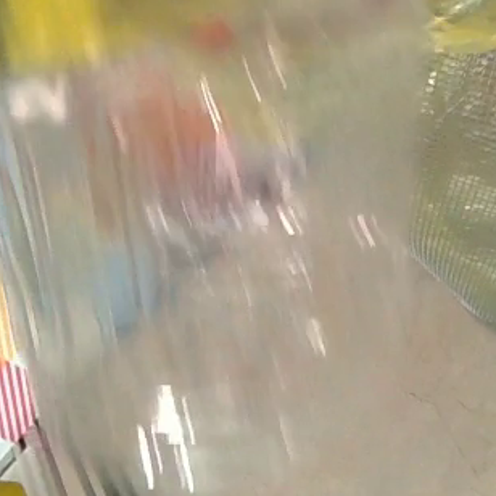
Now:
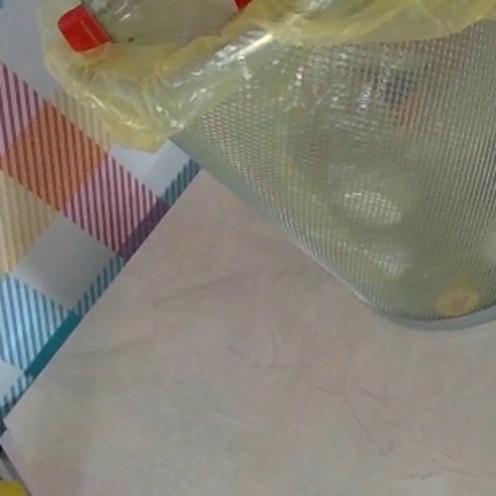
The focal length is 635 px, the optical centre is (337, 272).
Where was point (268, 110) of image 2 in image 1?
[394, 116]
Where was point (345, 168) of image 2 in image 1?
[469, 179]
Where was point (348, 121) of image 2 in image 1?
[480, 131]
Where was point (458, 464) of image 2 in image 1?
out of view
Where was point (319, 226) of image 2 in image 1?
[432, 234]
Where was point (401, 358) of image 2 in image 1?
out of view
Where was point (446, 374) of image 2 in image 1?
out of view
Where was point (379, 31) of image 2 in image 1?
out of view
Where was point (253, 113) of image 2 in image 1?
[378, 119]
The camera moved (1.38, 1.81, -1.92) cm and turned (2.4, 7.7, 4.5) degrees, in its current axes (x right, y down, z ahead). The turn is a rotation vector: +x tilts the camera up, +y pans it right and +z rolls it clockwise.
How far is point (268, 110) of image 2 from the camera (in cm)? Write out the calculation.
In image 1: (394, 116)
Lens distortion: small
Corrected for the turn = (394, 116) rotated by (-2.4, -7.7, -4.5) degrees = (297, 144)
Disparity in y = 144 - 110 = 34 px
Pixels from centre = 144 - 272 = -128 px
Depth = (focal length * move down - pixels from centre * move ahead) / disparity = (635 * 1.81 - (-128) * (-1.92)) / 34 = (1149.35 - 245.76) / 34 = 903.59 / 34 = 26.6 cm
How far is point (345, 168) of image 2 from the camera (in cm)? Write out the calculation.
In image 1: (469, 179)
Lens distortion: small
Corrected for the turn = (469, 179) rotated by (-2.4, -7.7, -4.5) degrees = (375, 201)
Disparity in y = 201 - 168 = 33 px
Pixels from centre = 201 - 272 = -71 px
Depth = (focal length * move down - pixels from centre * move ahead) / disparity = (635 * 1.81 - (-71) * (-1.92)) / 33 = (1149.35 - 136.32) / 33 = 1013.03 / 33 = 30.7 cm
